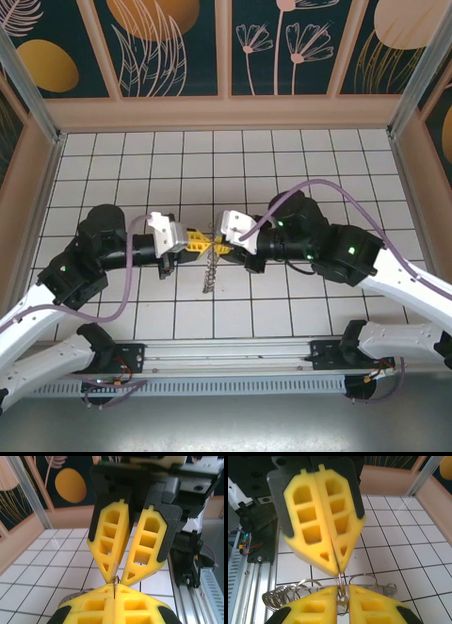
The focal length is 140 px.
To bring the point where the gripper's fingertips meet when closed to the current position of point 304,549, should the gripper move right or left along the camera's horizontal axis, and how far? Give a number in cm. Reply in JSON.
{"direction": "left", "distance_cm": 2.2}

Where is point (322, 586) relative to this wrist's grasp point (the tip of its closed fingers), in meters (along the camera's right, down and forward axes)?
(-0.050, 0.092, 0.293)

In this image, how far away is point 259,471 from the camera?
0.303 feet

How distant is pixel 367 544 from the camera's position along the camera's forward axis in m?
0.521

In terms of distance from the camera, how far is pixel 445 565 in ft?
1.745

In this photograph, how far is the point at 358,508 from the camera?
0.086 meters

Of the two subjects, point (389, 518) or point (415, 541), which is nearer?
point (415, 541)

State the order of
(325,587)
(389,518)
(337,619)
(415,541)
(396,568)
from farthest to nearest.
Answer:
(389,518) > (415,541) > (396,568) > (325,587) > (337,619)

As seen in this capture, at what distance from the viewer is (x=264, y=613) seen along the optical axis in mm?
336

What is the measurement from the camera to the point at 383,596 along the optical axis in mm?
73

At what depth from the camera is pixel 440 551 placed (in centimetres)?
56.9

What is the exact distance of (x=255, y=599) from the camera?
0.351 meters

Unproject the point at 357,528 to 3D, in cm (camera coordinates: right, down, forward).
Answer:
(1.1, -0.8, 8.6)

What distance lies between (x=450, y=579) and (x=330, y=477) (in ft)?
1.996

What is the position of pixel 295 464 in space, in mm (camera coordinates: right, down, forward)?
(-26, -45, 81)

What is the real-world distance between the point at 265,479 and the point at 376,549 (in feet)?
1.515

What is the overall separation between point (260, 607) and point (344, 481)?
15.16 inches

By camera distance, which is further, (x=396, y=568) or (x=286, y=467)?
(x=396, y=568)

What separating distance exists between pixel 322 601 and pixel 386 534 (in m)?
0.541

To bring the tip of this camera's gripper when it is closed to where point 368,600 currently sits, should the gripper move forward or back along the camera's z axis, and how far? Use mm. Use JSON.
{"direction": "back", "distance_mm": 23}

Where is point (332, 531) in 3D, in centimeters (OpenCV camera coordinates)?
(-0.4, -0.6, 8.2)

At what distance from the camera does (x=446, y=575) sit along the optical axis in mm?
503

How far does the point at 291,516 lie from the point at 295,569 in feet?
1.207

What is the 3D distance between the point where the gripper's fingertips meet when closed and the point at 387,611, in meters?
0.038

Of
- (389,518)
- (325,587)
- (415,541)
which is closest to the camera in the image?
(325,587)

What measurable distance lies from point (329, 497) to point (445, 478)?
2.659ft

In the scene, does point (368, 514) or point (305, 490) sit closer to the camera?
point (305, 490)
